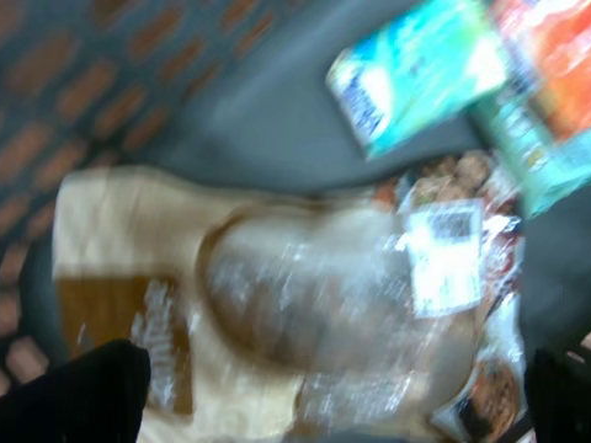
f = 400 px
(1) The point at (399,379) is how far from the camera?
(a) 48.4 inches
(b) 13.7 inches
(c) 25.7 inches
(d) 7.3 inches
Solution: d
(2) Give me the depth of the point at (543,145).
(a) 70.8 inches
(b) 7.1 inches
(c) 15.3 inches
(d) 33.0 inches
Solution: b
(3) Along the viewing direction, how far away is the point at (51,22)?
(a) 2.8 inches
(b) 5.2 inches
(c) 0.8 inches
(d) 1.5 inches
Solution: b
